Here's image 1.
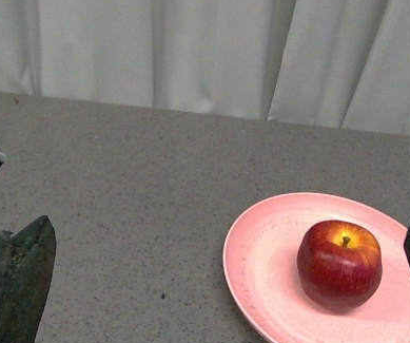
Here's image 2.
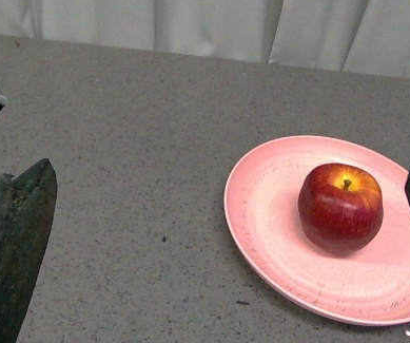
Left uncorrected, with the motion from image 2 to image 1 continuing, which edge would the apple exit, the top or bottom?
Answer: bottom
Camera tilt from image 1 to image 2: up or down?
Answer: down
